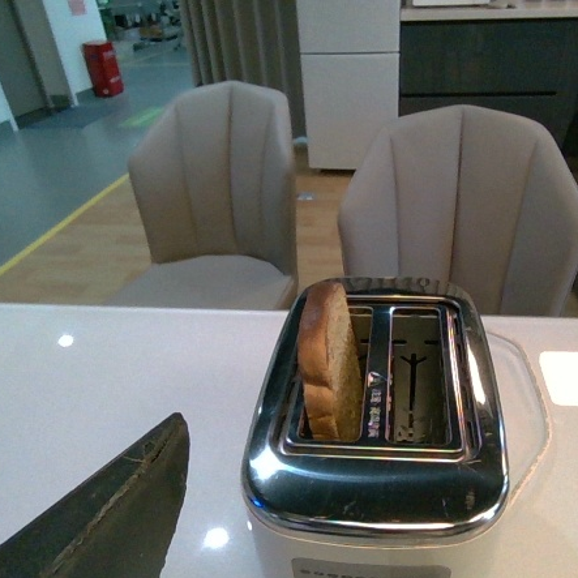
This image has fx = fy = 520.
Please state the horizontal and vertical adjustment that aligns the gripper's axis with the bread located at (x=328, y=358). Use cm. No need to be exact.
Move 3 centimeters left and 11 centimeters down.
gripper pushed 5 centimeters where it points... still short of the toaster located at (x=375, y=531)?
Yep
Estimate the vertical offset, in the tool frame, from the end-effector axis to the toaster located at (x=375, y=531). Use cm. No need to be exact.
Go 15 centimeters down.
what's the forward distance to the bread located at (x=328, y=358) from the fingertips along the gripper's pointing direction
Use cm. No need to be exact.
19 centimeters more.
